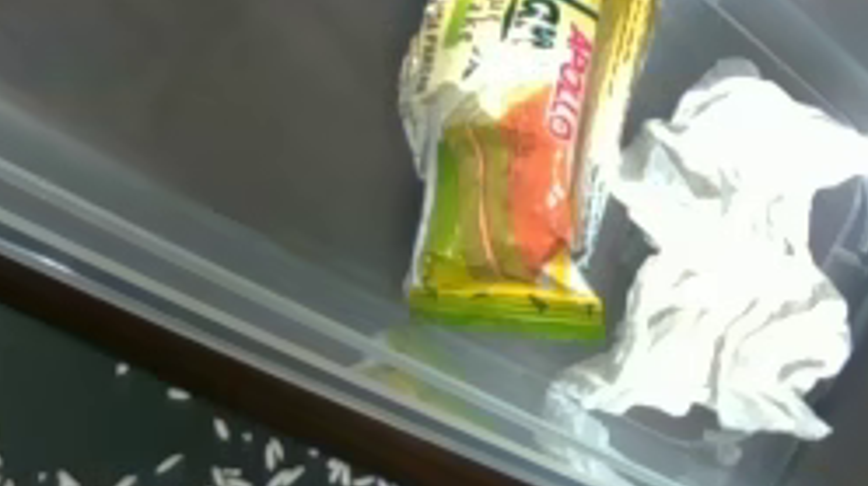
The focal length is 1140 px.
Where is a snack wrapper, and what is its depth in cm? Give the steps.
Pixel: (530, 47)
Edge pixels: (415, 41), (627, 87)
Size in pixels = √((627 − 415)² + (87 − 41)²) = 217 px
Actual size ≈ 5.1 cm
Distance from the camera = focal length × actual size / size in pixels = 1140 × 5.1 / 217 = 26.8 cm
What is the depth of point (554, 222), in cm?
25.8
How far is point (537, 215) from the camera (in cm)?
25.7
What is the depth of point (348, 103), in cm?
27.8
